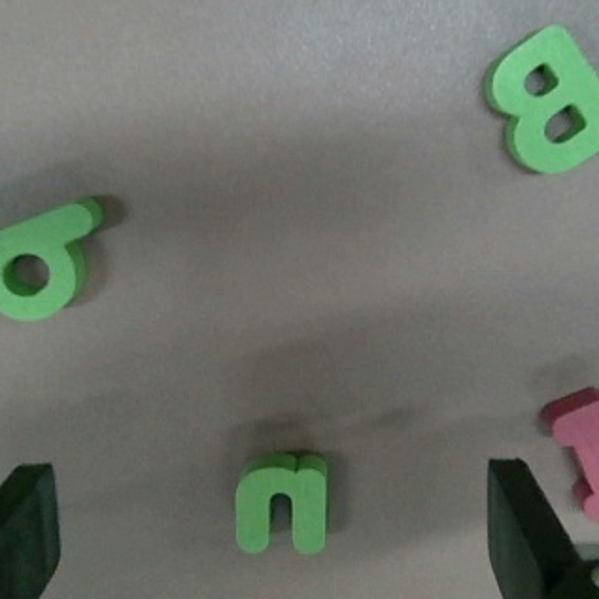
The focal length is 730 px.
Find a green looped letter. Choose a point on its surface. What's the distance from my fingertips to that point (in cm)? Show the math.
Where the fingertips would meet: pixel (273, 473), depth ≈ 16.4 cm
Green looped letter: pixel (46, 237), depth ≈ 17.5 cm
Forward = object depth − fingertip depth = 17.5 − 16.4 = 1.1 cm
Right of the fingertips ≈ -5.5 cm
Down from the fingertips ≈ -5.3 cm
Total distance = √(forward² + right² + down²) = √(1.1² + (-5.5)² + (-5.3)²) = 7.7 cm
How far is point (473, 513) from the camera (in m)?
0.193
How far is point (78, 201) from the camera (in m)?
0.180
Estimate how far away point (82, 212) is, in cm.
17.4
